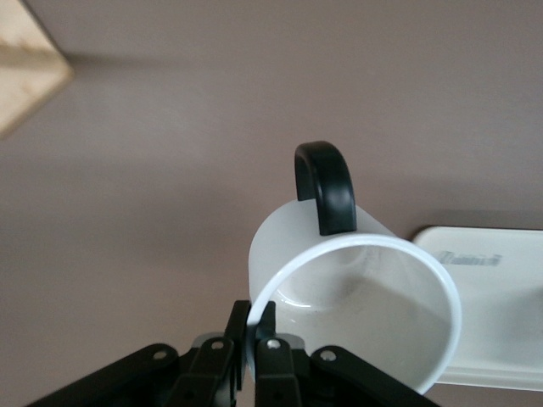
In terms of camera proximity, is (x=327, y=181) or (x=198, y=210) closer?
(x=327, y=181)

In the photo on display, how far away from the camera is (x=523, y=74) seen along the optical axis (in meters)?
0.393

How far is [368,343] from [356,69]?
1.114 feet

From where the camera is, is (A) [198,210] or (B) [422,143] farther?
(A) [198,210]

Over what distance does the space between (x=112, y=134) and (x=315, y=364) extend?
17.28 inches

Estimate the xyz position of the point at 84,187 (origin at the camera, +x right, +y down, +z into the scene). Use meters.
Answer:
(-0.269, -0.027, 0.462)

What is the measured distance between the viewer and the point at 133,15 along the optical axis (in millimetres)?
420

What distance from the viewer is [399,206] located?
1.410 feet

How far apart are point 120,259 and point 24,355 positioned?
234mm

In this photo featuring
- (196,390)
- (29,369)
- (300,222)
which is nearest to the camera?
(196,390)

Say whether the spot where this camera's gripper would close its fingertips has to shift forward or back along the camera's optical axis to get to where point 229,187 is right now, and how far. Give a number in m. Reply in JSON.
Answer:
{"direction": "forward", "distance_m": 0.280}

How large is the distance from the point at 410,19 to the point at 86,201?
48.8 centimetres

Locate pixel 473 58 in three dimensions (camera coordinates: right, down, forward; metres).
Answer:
(0.242, -0.181, 0.394)

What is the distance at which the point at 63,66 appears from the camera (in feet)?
1.414

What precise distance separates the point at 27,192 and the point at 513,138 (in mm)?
660

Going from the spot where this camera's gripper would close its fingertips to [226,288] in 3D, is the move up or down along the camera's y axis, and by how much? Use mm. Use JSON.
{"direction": "down", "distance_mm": 54}

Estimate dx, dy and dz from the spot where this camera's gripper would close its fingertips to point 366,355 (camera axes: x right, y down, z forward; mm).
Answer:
(60, 19, 13)

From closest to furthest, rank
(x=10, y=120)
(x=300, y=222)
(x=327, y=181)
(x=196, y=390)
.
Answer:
(x=196, y=390) < (x=327, y=181) < (x=300, y=222) < (x=10, y=120)

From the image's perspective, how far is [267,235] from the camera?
0.175 m

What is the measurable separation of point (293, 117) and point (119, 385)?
0.375 m

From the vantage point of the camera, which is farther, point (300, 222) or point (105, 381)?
point (300, 222)

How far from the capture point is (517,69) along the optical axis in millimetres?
393

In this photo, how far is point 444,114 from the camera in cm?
40.7

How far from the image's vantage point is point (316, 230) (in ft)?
0.472

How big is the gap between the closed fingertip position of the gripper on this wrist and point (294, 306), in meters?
0.053

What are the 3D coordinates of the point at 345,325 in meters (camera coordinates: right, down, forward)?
(0.043, 0.071, 0.197)

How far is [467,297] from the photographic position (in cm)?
43.9
